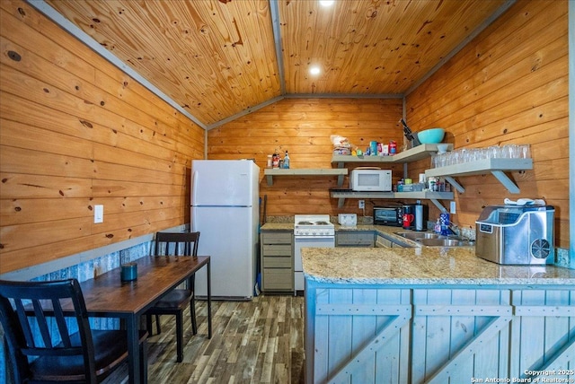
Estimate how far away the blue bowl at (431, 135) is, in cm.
278.3
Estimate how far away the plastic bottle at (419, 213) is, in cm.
322.3
